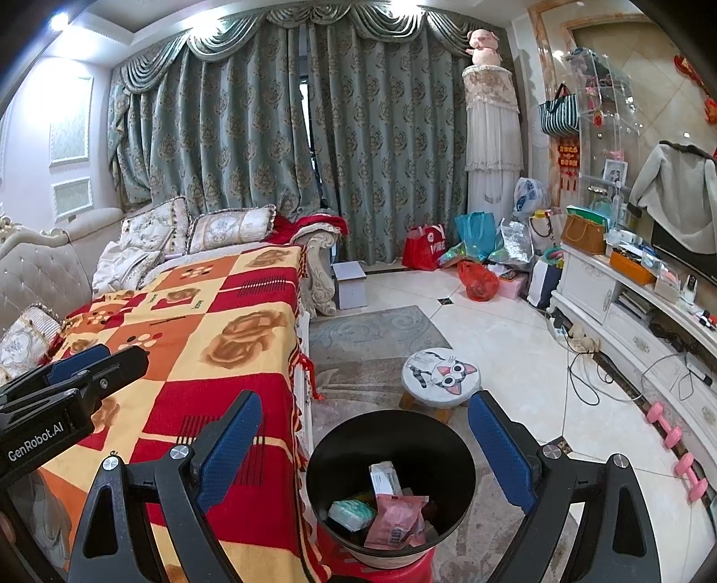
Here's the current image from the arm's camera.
- how far pixel <246, 138> from pixel <383, 207>
Measure in cm. No need to be exact.
- Straight line: 122 centimeters.
- Which is farther out, pixel <477, 208> or pixel <465, 334>?
- That would be pixel <477, 208>.
- I want to know how far pixel <383, 207> is from the camera. Measure in cm. No need to be exact.
- 211 centimeters.
- From pixel <465, 334>, how far is pixel <477, 208>? Measure in cm. No need to be exact.
- Roughly 126 centimeters in a straight line.
- What is the depth value of pixel <246, 138>? Measure in cm. No need to be exact.
- That's 158 centimeters.
